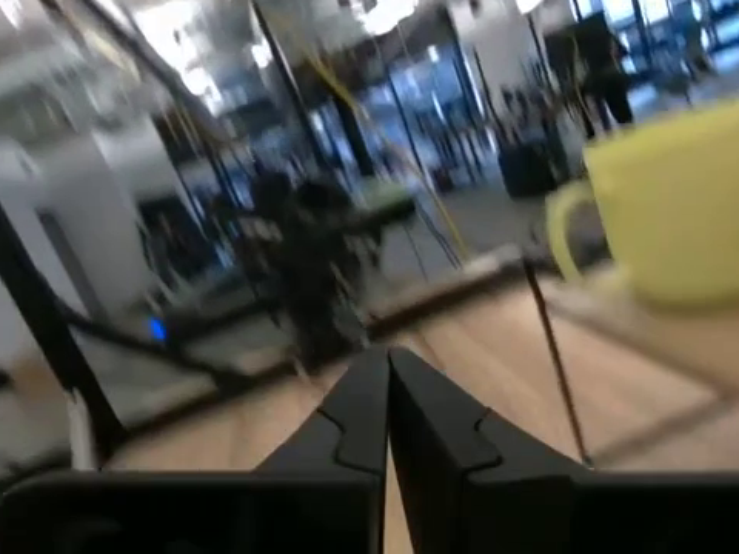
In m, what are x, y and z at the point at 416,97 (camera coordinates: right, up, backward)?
(0.445, 1.725, -4.823)

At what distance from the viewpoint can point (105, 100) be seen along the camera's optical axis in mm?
4376

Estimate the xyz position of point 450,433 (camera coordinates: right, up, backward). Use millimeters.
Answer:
(11, -21, -68)

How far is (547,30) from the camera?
4607mm

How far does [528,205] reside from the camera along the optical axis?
4.78m

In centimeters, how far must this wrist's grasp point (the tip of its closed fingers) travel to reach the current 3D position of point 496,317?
63.9

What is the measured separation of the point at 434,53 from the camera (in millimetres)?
4757

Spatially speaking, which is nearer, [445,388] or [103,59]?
[445,388]

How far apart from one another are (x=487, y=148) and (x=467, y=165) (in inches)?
9.70

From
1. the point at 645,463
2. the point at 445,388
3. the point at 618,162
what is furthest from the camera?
the point at 645,463

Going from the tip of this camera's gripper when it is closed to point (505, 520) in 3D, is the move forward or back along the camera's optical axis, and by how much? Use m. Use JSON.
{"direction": "back", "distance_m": 0.060}

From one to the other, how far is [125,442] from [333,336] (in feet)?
1.17

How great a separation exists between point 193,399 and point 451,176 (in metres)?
4.49

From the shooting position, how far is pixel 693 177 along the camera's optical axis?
241 mm

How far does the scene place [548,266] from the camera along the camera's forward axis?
0.81 meters

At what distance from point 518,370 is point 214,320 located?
2.652ft

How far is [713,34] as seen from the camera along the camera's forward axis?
13.590 ft

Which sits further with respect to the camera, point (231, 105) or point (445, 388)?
point (231, 105)

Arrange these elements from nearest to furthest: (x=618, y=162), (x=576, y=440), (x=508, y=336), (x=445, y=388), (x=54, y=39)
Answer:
1. (x=445, y=388)
2. (x=618, y=162)
3. (x=576, y=440)
4. (x=508, y=336)
5. (x=54, y=39)

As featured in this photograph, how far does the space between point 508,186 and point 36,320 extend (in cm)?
476.5

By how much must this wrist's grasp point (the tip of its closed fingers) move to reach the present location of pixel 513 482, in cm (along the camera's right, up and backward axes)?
(1.0, -0.2, 5.8)

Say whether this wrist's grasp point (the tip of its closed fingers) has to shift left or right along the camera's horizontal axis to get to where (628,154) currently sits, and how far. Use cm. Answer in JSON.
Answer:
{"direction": "right", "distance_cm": 12.5}

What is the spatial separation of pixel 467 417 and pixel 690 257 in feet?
0.76

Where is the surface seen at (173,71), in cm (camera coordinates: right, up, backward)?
(-175.3, 183.3, -434.7)

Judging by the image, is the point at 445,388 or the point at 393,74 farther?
the point at 393,74

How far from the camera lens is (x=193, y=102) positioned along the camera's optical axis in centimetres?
439.7

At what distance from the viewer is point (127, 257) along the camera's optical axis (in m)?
4.59
